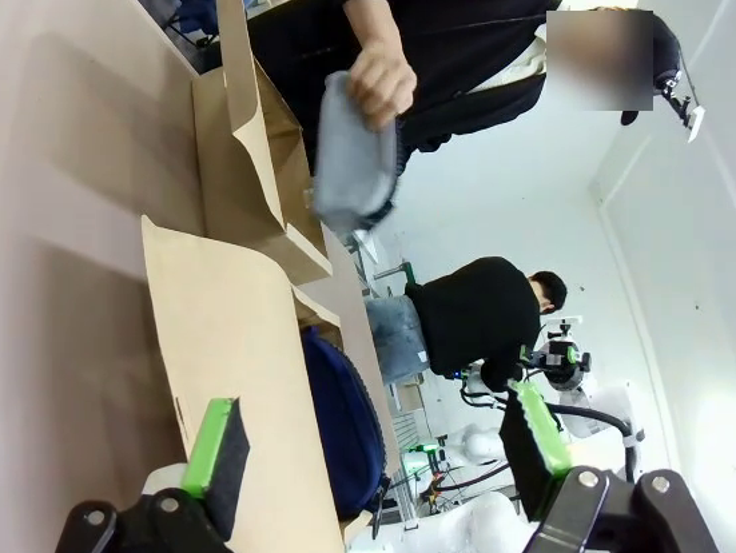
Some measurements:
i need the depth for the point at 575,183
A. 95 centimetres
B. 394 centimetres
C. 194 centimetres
B. 394 centimetres
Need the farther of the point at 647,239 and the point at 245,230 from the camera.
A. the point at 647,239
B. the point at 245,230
A. the point at 647,239
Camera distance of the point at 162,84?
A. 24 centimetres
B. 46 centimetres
B. 46 centimetres
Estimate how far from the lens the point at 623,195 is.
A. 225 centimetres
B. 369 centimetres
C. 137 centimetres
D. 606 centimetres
B. 369 centimetres
